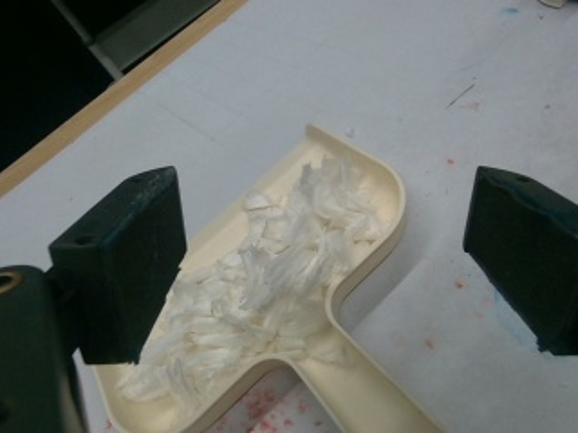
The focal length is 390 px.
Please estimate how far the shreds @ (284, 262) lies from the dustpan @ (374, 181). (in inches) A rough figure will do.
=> Just about 3 in.
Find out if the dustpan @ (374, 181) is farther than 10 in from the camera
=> no
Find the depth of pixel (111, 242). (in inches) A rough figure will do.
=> It's 3 in away.
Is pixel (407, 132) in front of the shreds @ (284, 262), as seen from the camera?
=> no
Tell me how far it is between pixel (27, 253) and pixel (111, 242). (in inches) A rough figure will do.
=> About 11 in apart.
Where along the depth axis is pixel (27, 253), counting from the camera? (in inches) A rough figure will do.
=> Roughly 12 in from the viewpoint.
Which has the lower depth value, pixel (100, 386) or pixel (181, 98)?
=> Closer: pixel (100, 386)
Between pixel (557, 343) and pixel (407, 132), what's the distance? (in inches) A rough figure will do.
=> I get 7 in.
